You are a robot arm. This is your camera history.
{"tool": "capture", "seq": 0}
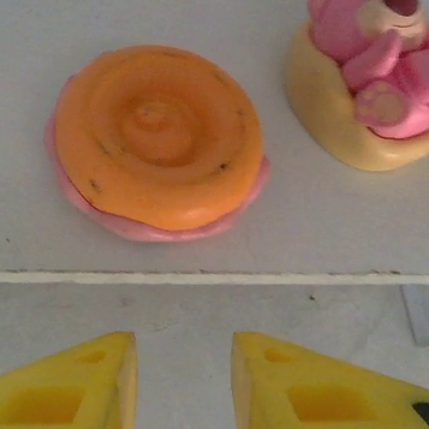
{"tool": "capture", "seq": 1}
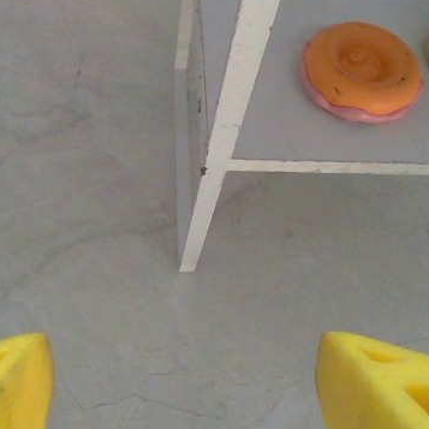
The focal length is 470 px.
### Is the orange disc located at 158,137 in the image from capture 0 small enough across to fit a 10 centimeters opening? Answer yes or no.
Yes

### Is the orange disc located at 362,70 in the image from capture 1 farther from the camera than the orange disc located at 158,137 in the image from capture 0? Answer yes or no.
Yes

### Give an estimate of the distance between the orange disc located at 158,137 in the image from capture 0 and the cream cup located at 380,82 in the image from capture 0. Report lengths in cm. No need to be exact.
7

